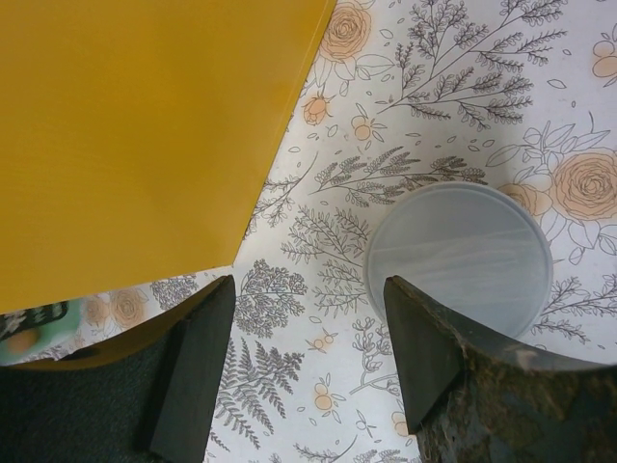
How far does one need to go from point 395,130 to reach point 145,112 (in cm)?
15.4

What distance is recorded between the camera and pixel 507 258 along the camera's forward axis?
0.489 ft

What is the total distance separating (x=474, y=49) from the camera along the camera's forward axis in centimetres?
22.7

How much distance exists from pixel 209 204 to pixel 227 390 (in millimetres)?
161

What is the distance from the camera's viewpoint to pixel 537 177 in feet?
0.72

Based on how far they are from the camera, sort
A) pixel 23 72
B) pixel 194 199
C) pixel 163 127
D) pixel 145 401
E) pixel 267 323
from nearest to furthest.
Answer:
1. pixel 145 401
2. pixel 23 72
3. pixel 163 127
4. pixel 194 199
5. pixel 267 323

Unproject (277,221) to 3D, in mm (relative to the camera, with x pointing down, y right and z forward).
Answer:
(-11, -26, 279)

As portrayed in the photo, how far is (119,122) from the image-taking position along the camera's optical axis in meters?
0.15

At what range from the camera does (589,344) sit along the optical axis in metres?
0.21

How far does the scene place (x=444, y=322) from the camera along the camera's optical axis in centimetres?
9.4

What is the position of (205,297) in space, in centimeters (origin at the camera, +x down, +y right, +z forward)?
(1.9, -3.3, 11.6)

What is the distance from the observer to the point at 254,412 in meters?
0.29

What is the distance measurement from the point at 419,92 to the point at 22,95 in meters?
0.21

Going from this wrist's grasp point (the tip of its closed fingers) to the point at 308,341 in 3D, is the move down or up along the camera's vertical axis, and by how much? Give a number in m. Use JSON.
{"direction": "down", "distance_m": 0.059}

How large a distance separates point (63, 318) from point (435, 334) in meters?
0.36

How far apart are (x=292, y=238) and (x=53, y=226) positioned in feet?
0.51

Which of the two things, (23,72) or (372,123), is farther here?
(372,123)

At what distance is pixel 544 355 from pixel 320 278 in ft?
0.66

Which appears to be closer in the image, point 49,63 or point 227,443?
point 49,63

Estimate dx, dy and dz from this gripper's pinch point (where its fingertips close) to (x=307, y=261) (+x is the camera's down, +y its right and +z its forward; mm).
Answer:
(0, -3, 123)

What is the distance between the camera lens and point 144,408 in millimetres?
70

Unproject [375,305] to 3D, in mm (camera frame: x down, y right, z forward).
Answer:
(31, 29, 170)

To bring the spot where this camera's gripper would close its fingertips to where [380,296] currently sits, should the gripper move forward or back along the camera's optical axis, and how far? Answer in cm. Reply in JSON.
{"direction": "forward", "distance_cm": 1.9}

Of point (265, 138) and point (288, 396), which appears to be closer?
point (265, 138)

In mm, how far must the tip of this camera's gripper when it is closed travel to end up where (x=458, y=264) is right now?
62

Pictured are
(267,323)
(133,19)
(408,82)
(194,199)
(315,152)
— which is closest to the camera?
(133,19)

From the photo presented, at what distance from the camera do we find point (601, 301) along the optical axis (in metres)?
0.21
